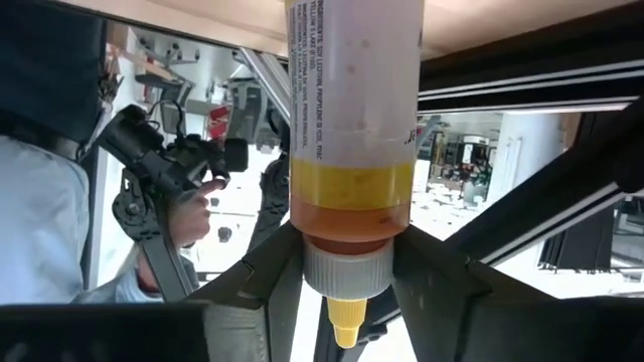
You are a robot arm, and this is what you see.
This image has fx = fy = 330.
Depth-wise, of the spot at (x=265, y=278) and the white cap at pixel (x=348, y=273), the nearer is the spot at (x=265, y=278).
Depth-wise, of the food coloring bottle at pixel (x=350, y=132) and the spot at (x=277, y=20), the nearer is the food coloring bottle at pixel (x=350, y=132).
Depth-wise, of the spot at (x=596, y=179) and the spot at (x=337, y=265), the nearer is the spot at (x=337, y=265).
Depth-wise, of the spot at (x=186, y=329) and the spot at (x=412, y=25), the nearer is the spot at (x=186, y=329).
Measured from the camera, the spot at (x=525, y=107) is 0.200 m away.
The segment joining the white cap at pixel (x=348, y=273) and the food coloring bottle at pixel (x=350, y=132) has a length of 0.039 m.
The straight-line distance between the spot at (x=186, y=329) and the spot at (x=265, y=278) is 0.032 m.
